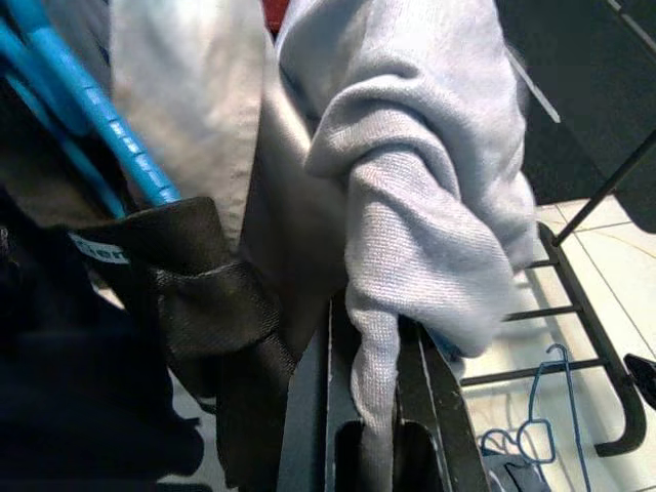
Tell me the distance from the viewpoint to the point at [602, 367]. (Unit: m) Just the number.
0.874
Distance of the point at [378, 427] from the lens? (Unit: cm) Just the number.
6.6
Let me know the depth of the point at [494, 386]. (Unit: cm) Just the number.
84.6
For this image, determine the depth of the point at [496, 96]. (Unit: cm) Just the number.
10.1
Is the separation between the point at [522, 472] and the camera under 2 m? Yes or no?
yes
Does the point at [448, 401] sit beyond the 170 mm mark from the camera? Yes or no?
no
